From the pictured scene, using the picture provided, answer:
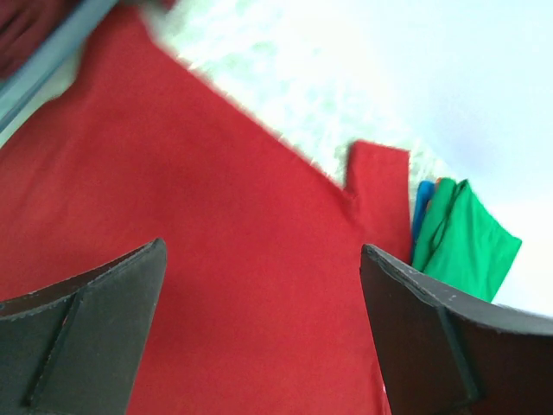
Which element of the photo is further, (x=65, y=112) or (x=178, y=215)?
(x=178, y=215)

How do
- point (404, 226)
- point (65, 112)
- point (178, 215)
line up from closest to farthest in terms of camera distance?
point (65, 112) < point (178, 215) < point (404, 226)

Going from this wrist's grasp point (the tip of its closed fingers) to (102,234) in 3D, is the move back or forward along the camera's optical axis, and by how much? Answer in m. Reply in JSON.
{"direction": "forward", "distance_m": 0.162}

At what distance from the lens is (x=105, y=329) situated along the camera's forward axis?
3.86 inches

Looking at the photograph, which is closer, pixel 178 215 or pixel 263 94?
pixel 178 215

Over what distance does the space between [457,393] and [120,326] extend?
0.10 metres

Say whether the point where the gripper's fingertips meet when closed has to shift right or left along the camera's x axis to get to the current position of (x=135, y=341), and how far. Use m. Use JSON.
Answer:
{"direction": "left", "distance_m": 0.043}

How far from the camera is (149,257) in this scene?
12.9cm

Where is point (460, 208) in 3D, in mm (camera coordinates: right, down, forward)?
(320, -2, 582)

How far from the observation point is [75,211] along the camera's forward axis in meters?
0.30

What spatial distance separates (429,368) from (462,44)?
0.49 meters

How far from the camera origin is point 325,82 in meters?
0.50

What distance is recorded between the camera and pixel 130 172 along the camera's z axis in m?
0.33

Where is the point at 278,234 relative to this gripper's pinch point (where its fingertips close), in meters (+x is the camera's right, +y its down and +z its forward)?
(0.010, 0.015, 0.292)

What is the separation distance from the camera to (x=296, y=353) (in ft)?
1.50

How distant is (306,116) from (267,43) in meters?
0.11

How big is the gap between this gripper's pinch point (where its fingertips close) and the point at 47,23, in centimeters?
21.5

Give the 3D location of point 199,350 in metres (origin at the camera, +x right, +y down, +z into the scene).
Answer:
(-0.083, 0.154, 0.369)

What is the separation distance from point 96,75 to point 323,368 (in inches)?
18.21

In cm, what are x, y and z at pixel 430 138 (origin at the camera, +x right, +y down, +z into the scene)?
(30.7, -14.0, 66.3)

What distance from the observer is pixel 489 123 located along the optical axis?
1.881 ft

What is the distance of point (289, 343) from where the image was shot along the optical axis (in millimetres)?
450

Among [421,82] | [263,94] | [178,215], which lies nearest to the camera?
[178,215]

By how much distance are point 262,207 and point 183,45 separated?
0.20 metres

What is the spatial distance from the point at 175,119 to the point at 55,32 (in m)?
0.14

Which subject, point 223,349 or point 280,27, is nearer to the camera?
point 223,349

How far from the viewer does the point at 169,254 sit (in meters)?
0.35
